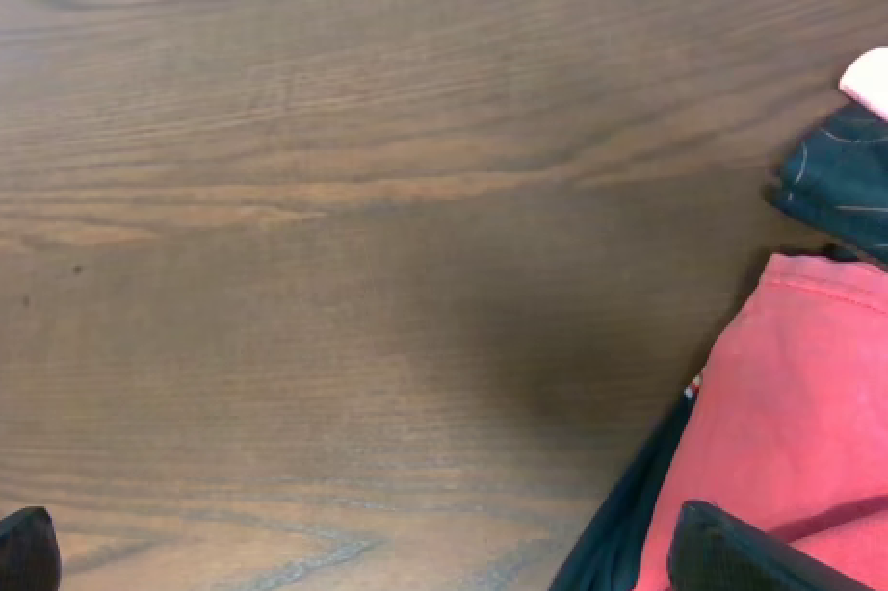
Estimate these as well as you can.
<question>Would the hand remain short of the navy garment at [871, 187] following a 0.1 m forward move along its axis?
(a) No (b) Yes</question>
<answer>(b)</answer>
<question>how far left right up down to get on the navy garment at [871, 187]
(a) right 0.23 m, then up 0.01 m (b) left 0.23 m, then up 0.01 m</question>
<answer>(a)</answer>
